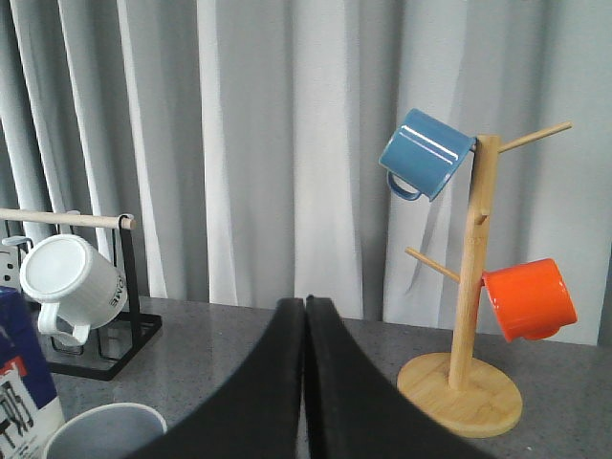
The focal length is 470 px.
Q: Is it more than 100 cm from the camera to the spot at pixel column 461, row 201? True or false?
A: False.
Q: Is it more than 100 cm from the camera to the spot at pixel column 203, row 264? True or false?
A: False.
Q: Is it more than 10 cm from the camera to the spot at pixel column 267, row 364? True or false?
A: False.
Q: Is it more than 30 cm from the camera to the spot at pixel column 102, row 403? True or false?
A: True.
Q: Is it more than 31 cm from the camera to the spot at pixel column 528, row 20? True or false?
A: True.
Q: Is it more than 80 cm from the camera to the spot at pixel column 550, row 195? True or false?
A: False.
